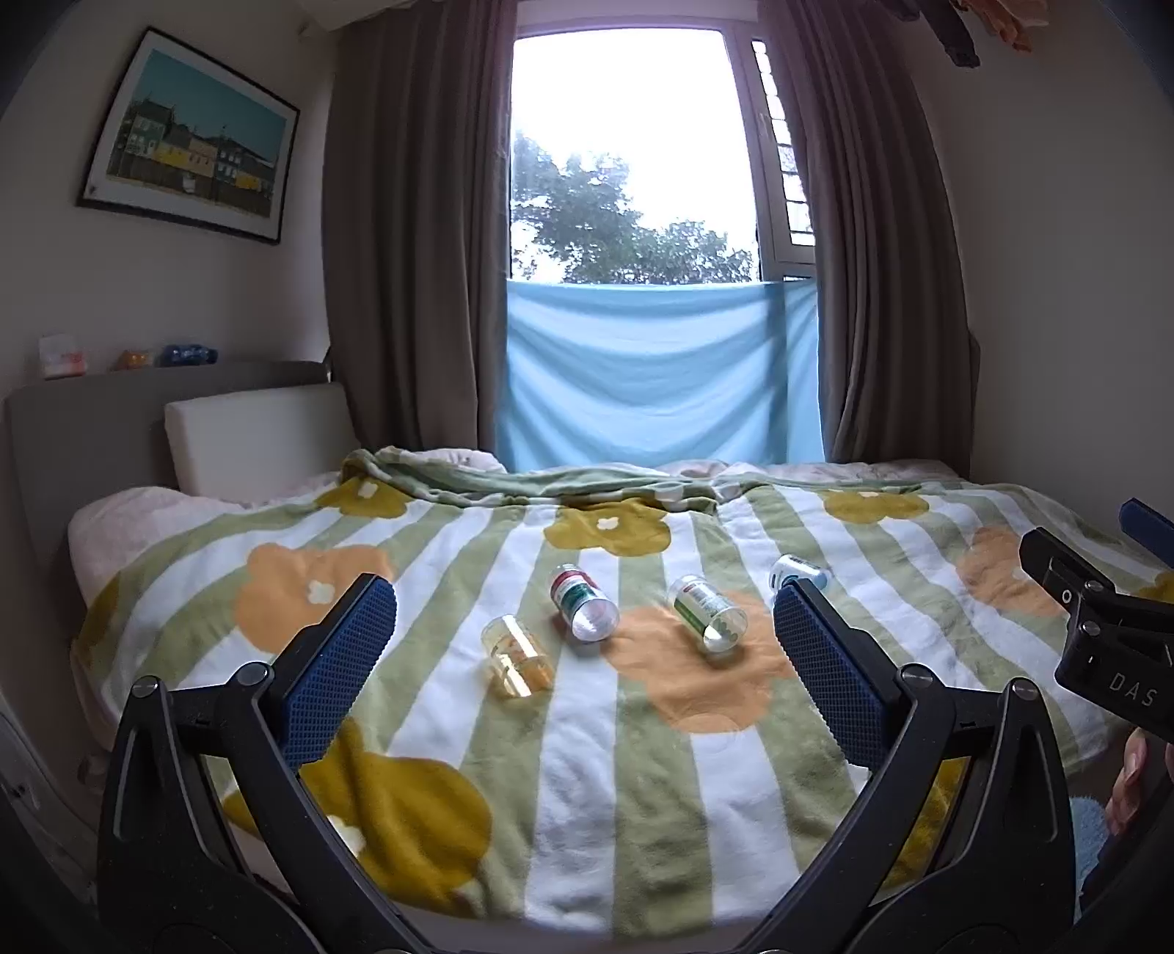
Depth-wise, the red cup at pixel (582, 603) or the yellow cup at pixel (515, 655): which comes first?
the yellow cup
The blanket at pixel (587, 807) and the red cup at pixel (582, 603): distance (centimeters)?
27.4 cm
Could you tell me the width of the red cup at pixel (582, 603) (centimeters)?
6.1 cm
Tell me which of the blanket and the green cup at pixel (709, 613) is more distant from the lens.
the green cup
